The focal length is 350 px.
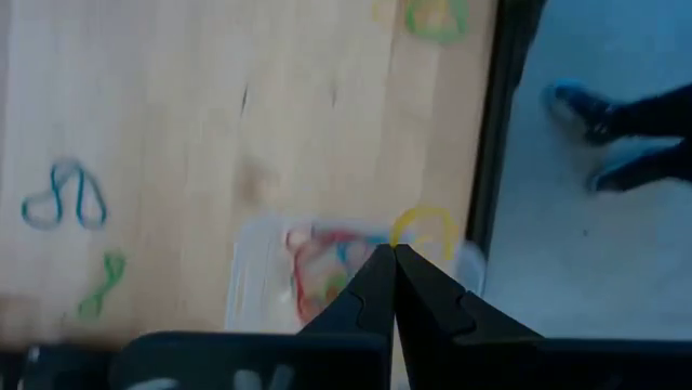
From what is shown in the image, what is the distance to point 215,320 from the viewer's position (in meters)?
0.358

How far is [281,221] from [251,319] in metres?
0.106

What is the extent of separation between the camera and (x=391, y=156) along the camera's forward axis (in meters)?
0.346

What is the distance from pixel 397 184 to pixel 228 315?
0.218 m

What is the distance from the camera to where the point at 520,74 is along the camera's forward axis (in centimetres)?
33.6

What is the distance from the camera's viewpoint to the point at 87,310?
0.359 metres

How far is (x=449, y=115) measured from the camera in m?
0.344

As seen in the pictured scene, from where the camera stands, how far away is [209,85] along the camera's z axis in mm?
344

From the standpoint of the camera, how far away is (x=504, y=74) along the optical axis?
338 mm

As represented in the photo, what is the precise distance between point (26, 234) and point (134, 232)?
0.112 metres

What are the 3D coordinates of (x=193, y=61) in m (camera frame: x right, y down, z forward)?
(-0.154, -0.135, 0.343)

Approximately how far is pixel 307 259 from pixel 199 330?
0.444ft

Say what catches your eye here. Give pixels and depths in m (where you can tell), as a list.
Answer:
- yellow band (425, 221)
- bin (260, 275): 0.355 m

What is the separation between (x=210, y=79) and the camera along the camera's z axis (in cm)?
34.4

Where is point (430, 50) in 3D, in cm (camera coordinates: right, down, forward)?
(8.0, -14.4, 34.0)
